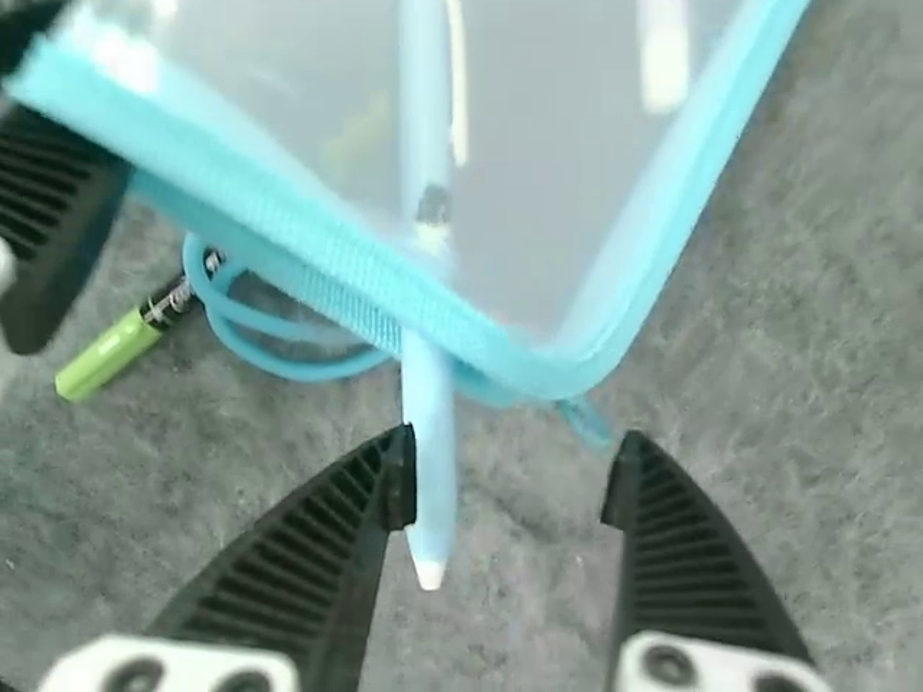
Q: How far off is the green pen at pixel (139, 330) from the light blue pen at pixel (418, 54)?
A: About 4.9 in
Q: I'm curious how wide the green pen at pixel (139, 330) is.
A: About 0.5 in
Q: Next: overall length of the green pen at pixel (139, 330).
A: About 2.2 in
